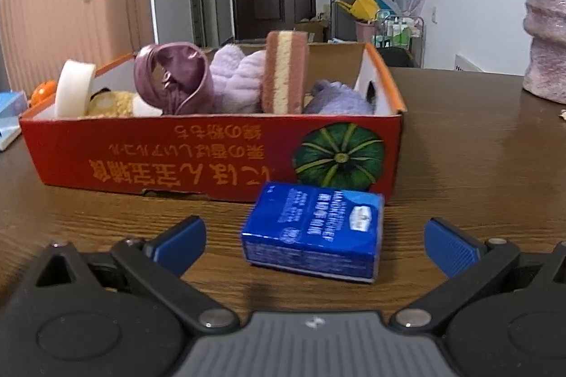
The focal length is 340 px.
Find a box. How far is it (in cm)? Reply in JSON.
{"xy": [301, 229], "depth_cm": 17.4}
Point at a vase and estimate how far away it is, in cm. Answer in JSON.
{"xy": [562, 21], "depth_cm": 36.1}
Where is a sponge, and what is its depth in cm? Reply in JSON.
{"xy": [286, 47], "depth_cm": 26.1}
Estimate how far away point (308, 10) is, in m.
4.390
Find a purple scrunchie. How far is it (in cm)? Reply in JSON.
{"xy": [185, 92], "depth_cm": 24.9}
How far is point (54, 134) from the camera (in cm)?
21.2
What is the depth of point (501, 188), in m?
0.243
